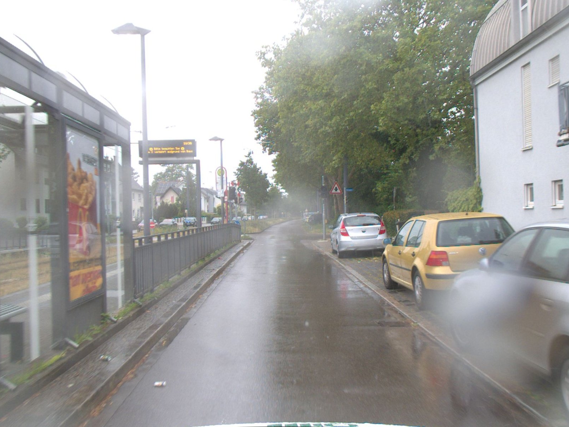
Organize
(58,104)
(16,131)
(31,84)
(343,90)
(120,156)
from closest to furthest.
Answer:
(31,84)
(58,104)
(16,131)
(120,156)
(343,90)

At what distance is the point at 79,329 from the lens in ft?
19.7

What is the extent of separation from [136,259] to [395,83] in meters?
16.9

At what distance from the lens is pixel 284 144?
56760mm

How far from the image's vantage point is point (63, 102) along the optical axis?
562 centimetres

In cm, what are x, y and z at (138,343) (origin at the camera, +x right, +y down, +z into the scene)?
(-168, 142, 662)

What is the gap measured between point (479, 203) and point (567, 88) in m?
7.98

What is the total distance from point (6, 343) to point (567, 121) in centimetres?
1169

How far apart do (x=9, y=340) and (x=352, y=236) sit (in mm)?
15770

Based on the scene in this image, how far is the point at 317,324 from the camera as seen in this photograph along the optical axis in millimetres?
8091

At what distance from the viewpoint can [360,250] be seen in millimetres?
19363

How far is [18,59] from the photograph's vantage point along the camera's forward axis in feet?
14.9

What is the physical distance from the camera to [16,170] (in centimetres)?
5363

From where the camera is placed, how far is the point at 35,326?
489cm

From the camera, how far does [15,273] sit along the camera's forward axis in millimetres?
16951

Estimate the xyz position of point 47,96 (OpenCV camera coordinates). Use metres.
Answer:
(-2.17, -1.02, 5.26)

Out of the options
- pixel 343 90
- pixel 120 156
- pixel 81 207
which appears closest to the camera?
pixel 81 207

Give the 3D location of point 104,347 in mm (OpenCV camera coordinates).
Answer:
(-1968, 1389, 6275)

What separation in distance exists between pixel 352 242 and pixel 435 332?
38.7 feet

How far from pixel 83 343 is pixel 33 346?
1073mm

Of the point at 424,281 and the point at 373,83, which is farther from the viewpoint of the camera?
the point at 373,83

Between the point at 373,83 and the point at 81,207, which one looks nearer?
the point at 81,207

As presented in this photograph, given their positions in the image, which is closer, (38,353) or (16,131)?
(38,353)
